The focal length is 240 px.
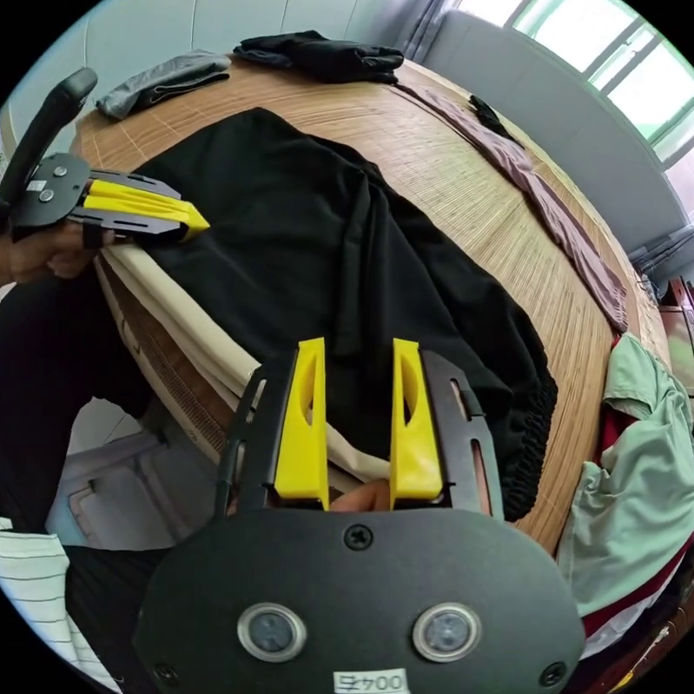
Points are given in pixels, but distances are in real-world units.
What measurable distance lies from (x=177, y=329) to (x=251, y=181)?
0.640 ft

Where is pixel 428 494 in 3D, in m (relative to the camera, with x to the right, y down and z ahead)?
(0.022, 0.041, 0.057)

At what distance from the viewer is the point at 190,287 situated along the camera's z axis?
0.550ft

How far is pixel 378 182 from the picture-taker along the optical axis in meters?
0.272

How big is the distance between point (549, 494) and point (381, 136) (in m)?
0.653

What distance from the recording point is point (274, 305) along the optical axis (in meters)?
0.197

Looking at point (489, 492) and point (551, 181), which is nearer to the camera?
point (489, 492)

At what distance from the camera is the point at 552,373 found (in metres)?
0.288

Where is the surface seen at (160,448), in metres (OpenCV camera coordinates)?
(-0.563, 0.297, 0.564)

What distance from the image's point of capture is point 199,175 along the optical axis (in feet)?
0.710

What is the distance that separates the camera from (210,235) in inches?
7.87

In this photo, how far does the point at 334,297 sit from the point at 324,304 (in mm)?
12

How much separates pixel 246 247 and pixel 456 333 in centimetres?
21.4

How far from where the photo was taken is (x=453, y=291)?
0.744 feet

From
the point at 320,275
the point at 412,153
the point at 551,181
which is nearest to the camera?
the point at 320,275

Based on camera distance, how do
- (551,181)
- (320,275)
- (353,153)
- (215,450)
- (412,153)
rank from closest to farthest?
(215,450)
(320,275)
(353,153)
(412,153)
(551,181)

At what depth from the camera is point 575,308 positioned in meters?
0.362

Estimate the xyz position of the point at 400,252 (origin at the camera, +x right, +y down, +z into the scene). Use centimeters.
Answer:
(5.3, -9.5, 23.0)

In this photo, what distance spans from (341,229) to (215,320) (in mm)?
156

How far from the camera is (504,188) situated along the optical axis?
16.38 inches

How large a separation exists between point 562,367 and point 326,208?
0.423m

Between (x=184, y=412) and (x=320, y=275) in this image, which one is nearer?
(x=184, y=412)

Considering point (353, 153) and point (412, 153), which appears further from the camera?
point (412, 153)
